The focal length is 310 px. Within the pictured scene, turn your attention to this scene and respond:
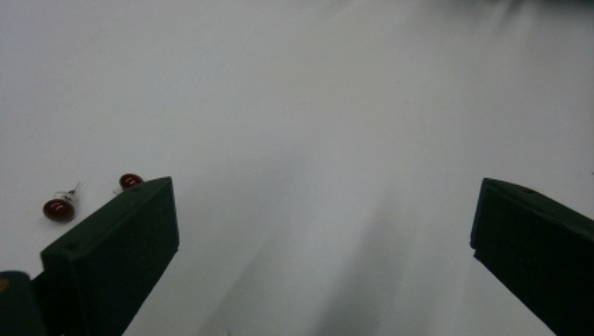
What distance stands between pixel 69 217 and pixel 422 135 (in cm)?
19.2

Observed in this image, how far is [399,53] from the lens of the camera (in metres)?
0.239

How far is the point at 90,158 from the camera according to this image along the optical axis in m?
0.157

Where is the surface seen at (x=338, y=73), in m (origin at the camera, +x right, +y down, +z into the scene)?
(0.029, -0.068, 0.218)

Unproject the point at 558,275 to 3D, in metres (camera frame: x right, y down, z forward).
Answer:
(0.055, 0.023, 0.064)

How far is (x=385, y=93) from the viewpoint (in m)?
0.209

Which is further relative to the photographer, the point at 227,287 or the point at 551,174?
the point at 551,174

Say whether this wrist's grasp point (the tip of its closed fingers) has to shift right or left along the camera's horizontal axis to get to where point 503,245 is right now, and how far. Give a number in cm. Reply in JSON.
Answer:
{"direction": "right", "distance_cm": 4.3}

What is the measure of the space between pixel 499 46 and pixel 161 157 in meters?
0.283

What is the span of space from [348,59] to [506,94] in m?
0.118

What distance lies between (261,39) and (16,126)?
6.40 inches

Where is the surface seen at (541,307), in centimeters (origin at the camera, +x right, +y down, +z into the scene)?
(5.5, 3.1, 6.8)

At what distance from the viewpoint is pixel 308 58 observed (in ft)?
0.739

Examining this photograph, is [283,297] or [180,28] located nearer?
[283,297]

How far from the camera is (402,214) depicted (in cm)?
15.4

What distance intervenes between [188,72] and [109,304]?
6.83 inches

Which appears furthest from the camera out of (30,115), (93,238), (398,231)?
(30,115)

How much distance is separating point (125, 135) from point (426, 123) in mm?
181

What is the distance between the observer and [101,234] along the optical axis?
61mm

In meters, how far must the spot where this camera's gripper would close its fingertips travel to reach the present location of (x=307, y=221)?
0.039

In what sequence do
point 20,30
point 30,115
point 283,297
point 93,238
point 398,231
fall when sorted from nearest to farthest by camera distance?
point 93,238, point 283,297, point 398,231, point 30,115, point 20,30

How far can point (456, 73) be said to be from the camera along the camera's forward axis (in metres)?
0.230

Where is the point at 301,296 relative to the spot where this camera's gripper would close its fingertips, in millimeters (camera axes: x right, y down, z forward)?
(-8, 46, 13)

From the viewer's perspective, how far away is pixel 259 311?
12.2 cm

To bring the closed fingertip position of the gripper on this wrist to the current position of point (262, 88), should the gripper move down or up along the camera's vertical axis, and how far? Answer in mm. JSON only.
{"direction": "up", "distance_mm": 60}

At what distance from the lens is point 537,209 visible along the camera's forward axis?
6.9cm

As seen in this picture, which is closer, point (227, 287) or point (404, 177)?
point (227, 287)
